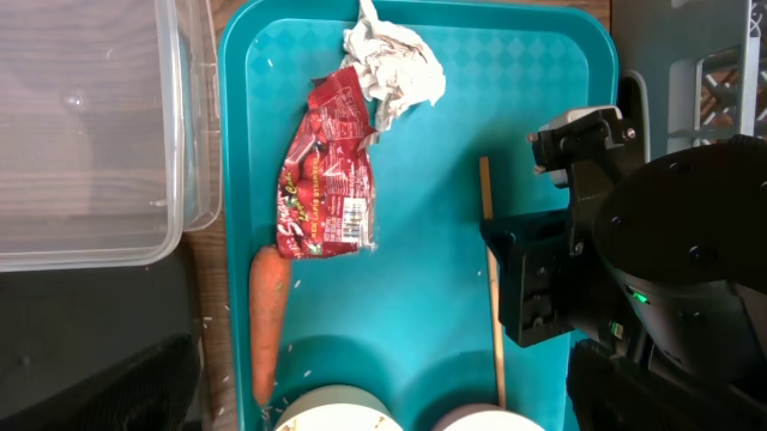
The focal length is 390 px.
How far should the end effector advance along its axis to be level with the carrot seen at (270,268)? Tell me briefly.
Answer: Looks like 162mm.
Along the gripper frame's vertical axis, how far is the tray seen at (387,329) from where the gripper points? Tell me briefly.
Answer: The gripper should go 155mm down.
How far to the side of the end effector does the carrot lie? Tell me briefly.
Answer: 81mm to the left, roughly.
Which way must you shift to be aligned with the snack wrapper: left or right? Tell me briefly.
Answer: The answer is left.
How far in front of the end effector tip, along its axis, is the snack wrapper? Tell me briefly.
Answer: About 190mm, forward only.
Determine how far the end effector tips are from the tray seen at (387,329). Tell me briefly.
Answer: 237mm, roughly.
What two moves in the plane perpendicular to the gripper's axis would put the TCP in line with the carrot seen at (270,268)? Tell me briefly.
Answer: Move 81mm to the left and 83mm down.
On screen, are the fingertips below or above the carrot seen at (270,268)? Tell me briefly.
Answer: In the frame, the fingertips are below the carrot seen at (270,268).
